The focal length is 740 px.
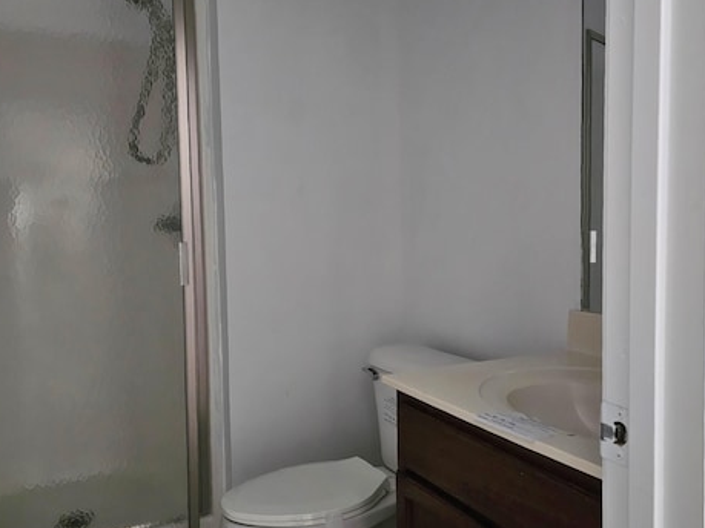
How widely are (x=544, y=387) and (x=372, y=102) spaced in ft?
4.41

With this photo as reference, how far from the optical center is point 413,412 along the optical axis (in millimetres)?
1566

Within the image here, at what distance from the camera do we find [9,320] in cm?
231

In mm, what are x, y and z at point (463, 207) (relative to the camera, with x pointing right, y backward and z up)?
(346, -2314, 175)

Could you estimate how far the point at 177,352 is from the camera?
2.45 m

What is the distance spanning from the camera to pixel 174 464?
2.46 metres

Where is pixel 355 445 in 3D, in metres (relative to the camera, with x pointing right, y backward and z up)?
(0.01, -2.65, -0.65)

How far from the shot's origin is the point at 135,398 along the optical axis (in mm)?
2446

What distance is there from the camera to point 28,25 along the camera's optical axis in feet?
7.35

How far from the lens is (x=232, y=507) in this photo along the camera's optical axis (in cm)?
198

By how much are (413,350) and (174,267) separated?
0.81 meters

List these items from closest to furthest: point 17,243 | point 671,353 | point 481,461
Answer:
point 671,353
point 481,461
point 17,243

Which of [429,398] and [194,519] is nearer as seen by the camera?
[429,398]

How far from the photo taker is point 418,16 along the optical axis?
2474 mm

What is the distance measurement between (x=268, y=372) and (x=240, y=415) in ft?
0.54

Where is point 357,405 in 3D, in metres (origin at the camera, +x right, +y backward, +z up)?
(0.02, -2.65, -0.50)

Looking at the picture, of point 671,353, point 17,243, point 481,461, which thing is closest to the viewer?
point 671,353

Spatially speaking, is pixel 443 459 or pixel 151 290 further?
pixel 151 290

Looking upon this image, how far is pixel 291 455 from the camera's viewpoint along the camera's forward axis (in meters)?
2.54

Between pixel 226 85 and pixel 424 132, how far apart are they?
0.66 meters

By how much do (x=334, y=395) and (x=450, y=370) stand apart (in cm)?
101

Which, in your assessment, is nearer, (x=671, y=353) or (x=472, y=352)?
(x=671, y=353)

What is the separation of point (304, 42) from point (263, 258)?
731 millimetres
